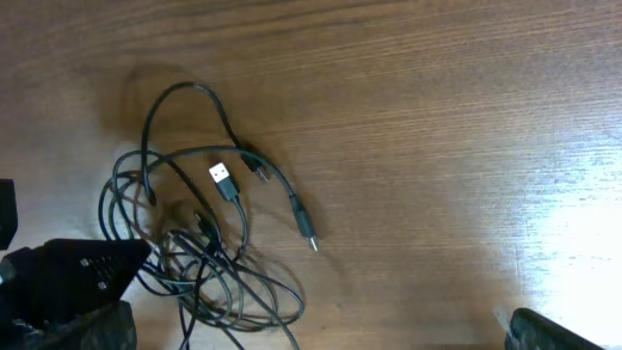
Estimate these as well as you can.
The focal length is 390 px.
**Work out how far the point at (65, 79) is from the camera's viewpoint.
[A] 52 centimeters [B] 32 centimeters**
B

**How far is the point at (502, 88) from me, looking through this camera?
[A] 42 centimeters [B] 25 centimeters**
B

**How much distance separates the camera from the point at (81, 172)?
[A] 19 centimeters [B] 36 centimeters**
B

